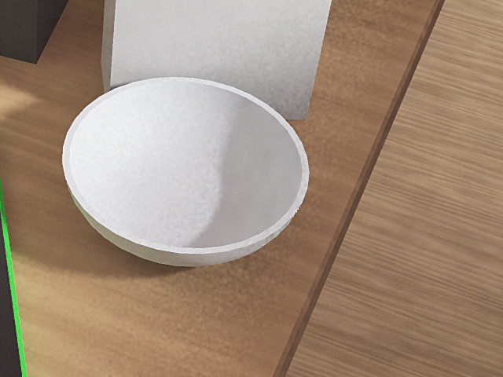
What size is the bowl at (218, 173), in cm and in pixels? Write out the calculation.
Physical size ≈ 10.4 cm
Edges: (62, 165), (308, 178)
Size in the image = √((308 - 62)² + (178 - 165)²) = 246 px
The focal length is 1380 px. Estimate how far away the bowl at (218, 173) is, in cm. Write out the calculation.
Depth = focal length · physical size / size in the image = 1380 · 10.4 / 246 = 58.3 cm
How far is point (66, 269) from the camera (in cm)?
57.9
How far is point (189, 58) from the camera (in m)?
0.62
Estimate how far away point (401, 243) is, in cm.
148.5
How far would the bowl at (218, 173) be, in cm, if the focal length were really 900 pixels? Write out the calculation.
Depth = focal length · physical size / size in the image = 900 · 10.4 / 246 = 38.0 cm
